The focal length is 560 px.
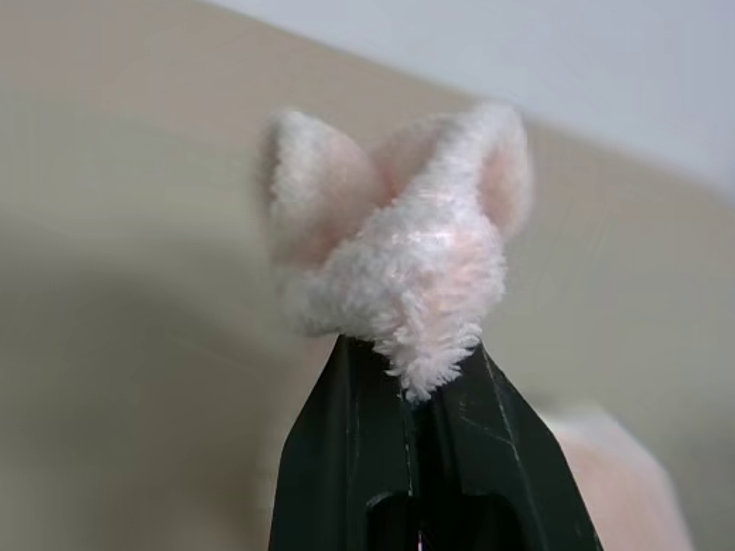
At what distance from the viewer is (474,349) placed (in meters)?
0.07

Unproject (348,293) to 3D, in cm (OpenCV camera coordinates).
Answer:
(-0.2, 0.2, 7.0)

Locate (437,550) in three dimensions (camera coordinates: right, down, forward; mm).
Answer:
(8, 33, 66)

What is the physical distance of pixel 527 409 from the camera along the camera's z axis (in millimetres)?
68

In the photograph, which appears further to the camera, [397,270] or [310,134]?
[310,134]

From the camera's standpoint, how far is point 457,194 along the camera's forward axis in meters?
0.08

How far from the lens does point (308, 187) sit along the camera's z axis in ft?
0.29

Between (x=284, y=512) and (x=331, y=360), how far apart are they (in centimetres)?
1.8

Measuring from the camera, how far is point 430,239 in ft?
0.23

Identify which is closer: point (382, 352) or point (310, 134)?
point (382, 352)

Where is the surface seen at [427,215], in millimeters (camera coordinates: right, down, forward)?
(8, -8, 72)

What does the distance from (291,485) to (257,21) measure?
0.47 m

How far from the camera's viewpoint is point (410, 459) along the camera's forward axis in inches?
2.44

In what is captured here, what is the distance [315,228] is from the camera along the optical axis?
0.280ft

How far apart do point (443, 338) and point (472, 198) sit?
2.2 centimetres

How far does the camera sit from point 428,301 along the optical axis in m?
0.07

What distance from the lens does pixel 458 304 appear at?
0.07 meters
